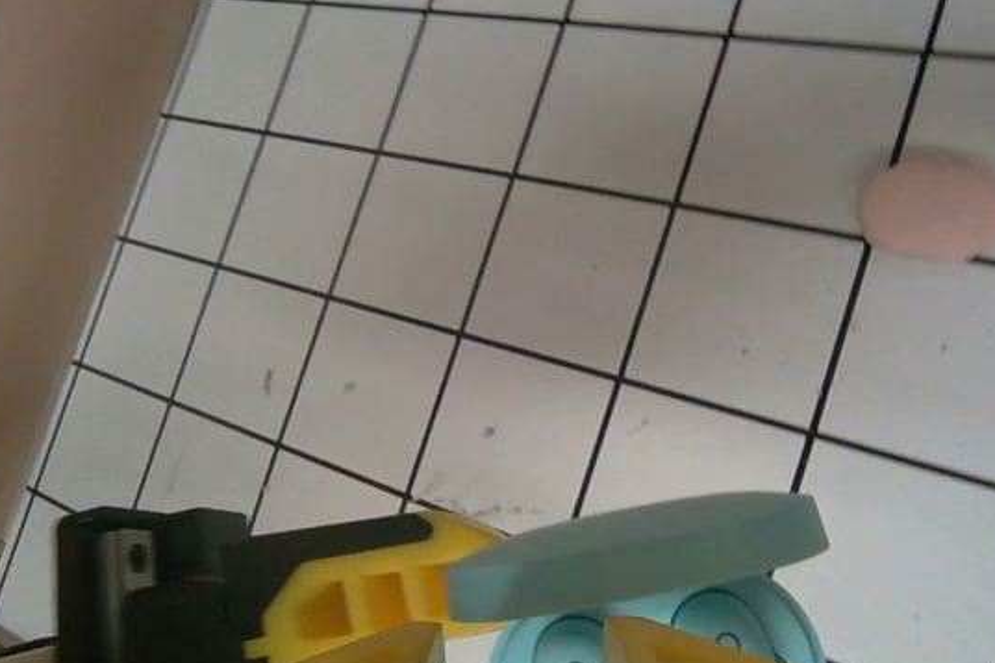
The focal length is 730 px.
<question>If the robot was trying to centre the lid at (699,541), did its aim overshoot to the right?</question>
<answer>no</answer>
<question>If you index the photo as a matrix with rows counted from the top, does the lid at (699,541) sit in a later row than the tile at (616,121)?</question>
<answer>yes</answer>
